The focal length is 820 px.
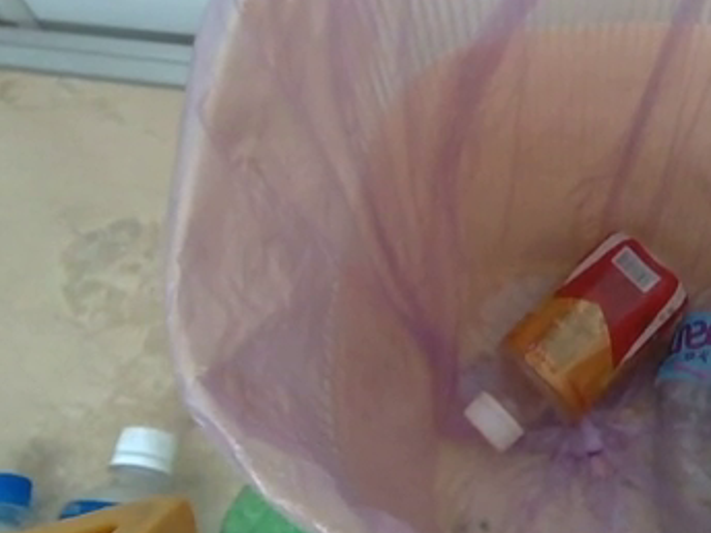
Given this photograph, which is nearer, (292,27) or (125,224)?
(292,27)

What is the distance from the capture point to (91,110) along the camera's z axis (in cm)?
64.5

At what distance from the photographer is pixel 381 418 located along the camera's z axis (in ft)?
1.127

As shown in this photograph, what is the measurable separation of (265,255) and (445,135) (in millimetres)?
177

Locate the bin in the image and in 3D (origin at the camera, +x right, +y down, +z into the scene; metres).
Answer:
(207,184), at (-0.034, -0.019, 0.198)

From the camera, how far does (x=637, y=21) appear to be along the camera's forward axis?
0.321m

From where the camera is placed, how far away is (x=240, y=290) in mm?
194

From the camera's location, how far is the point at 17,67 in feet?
2.254

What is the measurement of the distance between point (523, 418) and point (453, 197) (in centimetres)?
12.3

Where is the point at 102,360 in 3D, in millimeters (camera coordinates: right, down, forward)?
(-156, 58, 536)

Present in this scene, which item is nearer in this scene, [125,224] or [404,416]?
[404,416]

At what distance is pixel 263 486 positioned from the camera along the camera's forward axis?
15.8 cm

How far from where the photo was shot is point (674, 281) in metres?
0.410

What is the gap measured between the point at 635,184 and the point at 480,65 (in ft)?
0.396

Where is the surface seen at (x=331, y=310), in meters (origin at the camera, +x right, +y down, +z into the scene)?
(-0.007, 0.015, 0.283)

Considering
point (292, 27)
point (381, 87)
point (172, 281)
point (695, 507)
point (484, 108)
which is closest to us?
point (172, 281)

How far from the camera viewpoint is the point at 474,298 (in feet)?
1.549

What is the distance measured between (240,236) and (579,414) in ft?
0.886
